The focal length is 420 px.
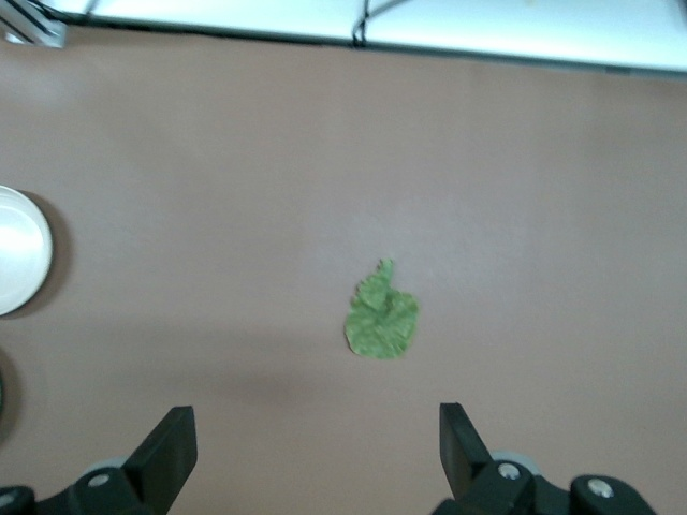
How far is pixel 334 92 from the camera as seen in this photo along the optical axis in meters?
0.633

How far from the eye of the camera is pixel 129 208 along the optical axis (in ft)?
2.050

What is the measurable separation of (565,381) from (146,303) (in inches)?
24.89

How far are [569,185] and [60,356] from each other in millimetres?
806

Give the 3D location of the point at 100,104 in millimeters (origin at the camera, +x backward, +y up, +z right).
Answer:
(-634, 238, -379)

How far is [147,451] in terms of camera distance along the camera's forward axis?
0.117m

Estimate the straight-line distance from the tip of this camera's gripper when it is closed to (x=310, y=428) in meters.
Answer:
0.484

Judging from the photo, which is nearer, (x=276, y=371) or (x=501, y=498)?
(x=501, y=498)

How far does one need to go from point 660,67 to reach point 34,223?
38.31 inches

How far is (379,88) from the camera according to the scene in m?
0.633

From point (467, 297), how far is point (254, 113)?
42.5 centimetres

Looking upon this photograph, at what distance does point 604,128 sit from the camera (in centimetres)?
62.8

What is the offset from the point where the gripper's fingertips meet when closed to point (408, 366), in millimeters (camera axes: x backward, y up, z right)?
(-448, -98, 102)

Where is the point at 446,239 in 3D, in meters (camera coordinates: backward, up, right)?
(-0.621, 0.029, 0.149)

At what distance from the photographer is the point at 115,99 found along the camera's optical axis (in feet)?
2.081

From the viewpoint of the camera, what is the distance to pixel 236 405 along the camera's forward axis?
60.9 centimetres

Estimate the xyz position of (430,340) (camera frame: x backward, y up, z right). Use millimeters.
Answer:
(-613, -120, 125)

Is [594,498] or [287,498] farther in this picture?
[287,498]

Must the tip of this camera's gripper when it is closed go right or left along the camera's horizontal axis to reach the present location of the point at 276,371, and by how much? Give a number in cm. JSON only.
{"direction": "left", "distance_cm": 9.2}

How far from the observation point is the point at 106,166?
62.8 centimetres

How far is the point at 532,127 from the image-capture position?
0.629 metres

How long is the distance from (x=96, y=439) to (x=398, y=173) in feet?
1.963

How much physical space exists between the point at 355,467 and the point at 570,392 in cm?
33.5

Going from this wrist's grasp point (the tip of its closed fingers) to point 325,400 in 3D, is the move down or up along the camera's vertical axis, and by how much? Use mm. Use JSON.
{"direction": "down", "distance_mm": 148}
